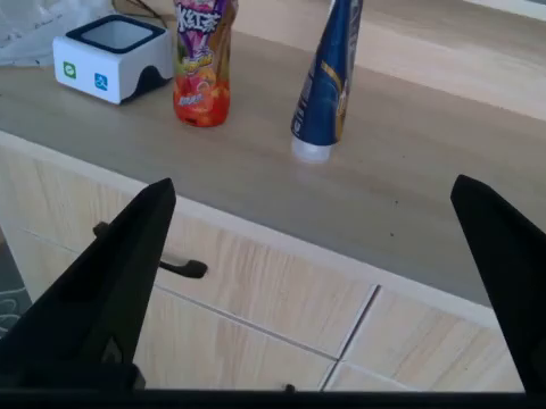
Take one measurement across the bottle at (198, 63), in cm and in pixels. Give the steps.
Real size ~ 5.5 cm
Edges: (178, 63), (229, 63)
Size in pixels = 229 - 178 = 51 px
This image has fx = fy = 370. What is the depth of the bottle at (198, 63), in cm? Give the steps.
Distance from the camera = focal length * real size / size in pixels = 370 * 5.5 / 51 = 39.9 cm
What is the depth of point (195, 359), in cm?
51.9
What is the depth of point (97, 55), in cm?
41.2
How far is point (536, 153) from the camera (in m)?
0.540
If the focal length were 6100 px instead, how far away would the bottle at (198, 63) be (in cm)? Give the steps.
Distance from the camera = focal length * real size / size in pixels = 6100 * 5.5 / 51 = 657.8 cm
